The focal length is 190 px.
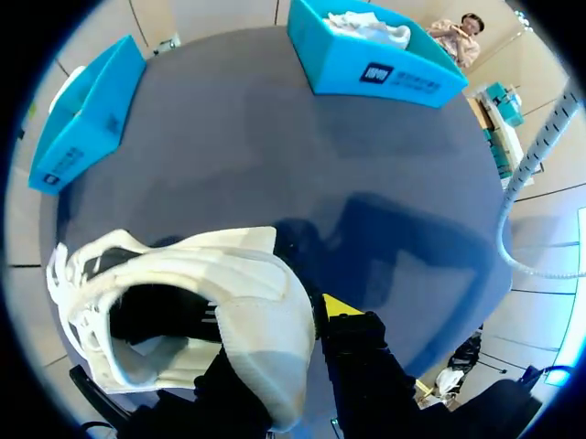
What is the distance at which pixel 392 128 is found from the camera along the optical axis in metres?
0.323

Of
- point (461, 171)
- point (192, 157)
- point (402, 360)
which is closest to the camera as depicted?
point (192, 157)

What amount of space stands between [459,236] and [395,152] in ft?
0.786

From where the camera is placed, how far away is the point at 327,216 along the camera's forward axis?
28.1 centimetres

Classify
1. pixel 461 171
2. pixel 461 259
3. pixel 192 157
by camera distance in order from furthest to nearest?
pixel 461 171 → pixel 461 259 → pixel 192 157

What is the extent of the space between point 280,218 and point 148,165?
0.829ft

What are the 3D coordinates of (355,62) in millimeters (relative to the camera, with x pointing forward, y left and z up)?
(221, -80, 262)

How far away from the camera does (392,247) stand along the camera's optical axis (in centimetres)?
29.6

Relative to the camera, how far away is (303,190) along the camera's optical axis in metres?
0.279

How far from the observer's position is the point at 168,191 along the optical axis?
242mm

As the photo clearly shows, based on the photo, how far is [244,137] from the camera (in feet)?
0.889

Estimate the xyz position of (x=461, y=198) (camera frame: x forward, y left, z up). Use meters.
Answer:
(0.345, -0.370, 0.062)

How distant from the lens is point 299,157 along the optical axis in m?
0.283

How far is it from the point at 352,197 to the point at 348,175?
36mm

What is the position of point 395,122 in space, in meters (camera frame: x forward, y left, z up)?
(0.326, -0.184, 0.212)

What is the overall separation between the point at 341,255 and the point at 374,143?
0.680 feet

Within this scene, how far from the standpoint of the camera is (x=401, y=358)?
0.280 m

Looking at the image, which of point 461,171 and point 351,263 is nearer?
point 351,263

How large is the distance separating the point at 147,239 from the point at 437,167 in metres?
0.565

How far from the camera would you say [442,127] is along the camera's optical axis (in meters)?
0.360

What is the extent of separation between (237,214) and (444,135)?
0.504 meters

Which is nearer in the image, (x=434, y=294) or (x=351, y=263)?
(x=351, y=263)

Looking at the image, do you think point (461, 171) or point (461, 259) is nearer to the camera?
point (461, 259)
